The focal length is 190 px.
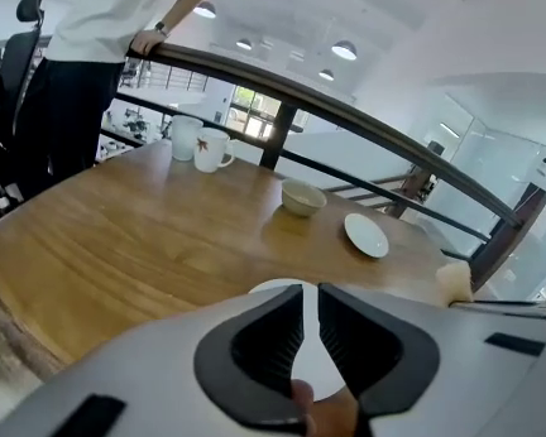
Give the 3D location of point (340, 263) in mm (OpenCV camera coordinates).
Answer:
(127, 88, 349)

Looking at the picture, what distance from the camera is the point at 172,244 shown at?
270 mm

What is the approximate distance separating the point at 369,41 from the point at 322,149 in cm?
298.3

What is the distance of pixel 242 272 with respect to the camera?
0.898 ft

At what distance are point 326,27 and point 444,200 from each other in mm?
4368

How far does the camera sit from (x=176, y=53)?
479 mm

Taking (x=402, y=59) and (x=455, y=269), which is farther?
(x=402, y=59)

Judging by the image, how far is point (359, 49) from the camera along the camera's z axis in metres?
2.682

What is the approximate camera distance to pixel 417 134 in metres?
2.516

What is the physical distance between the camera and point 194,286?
233mm

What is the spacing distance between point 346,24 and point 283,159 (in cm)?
392.4

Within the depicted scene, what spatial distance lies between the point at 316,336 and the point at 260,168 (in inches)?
19.18

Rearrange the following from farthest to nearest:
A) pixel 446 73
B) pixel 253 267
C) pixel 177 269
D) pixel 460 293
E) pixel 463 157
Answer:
pixel 463 157
pixel 446 73
pixel 253 267
pixel 177 269
pixel 460 293

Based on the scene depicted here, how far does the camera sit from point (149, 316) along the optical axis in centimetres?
18.5

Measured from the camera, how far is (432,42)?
1510 millimetres

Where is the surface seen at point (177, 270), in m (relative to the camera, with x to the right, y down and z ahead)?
(-0.124, 0.069, 0.241)

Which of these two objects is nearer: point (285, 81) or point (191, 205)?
point (191, 205)

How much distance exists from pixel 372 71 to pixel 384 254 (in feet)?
14.007

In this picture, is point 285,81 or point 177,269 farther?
point 285,81

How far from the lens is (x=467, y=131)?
232.9 cm

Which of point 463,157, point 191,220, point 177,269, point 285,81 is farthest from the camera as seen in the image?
point 463,157

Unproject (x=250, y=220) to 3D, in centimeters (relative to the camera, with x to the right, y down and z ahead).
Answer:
(-4.3, 0.4, 37.2)

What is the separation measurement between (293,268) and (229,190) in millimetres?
232
